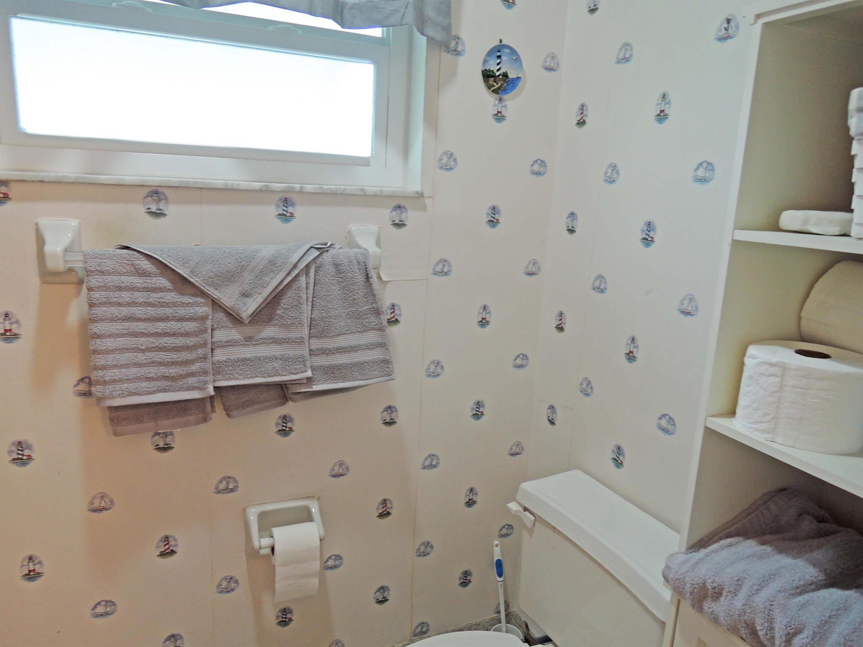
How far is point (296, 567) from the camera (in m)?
1.39
